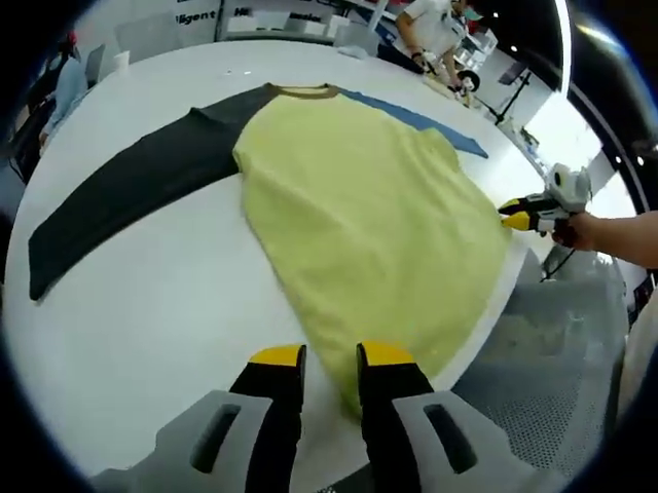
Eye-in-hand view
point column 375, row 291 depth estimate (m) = 0.150
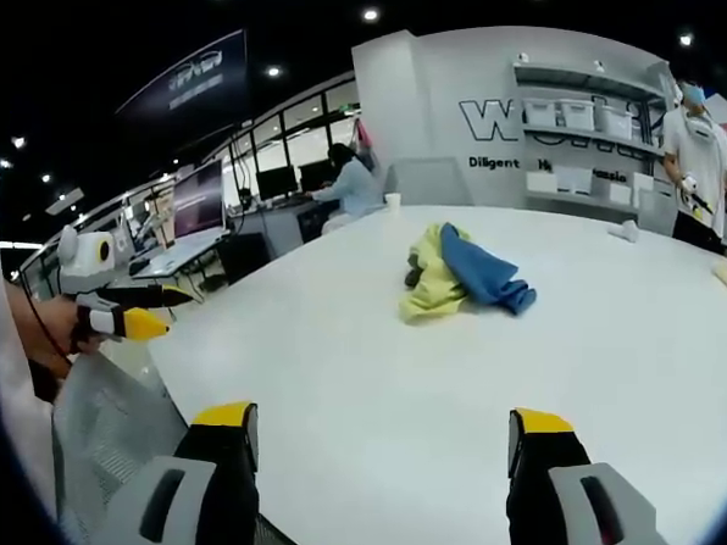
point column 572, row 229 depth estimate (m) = 0.649
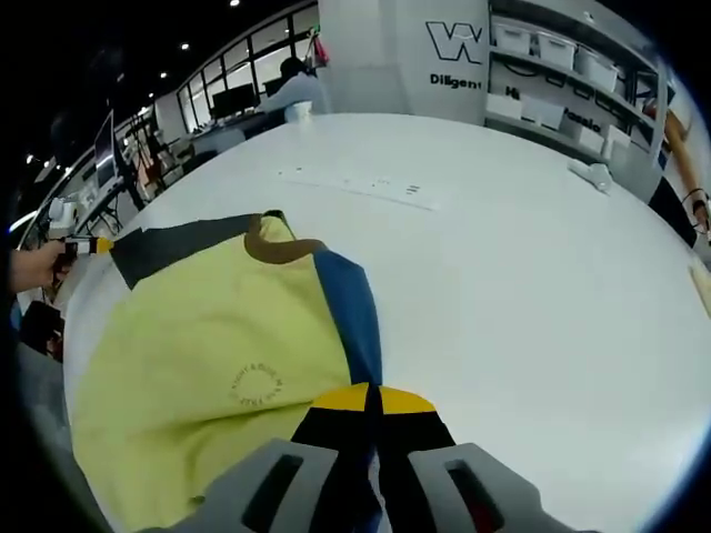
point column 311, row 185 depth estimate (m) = 0.311
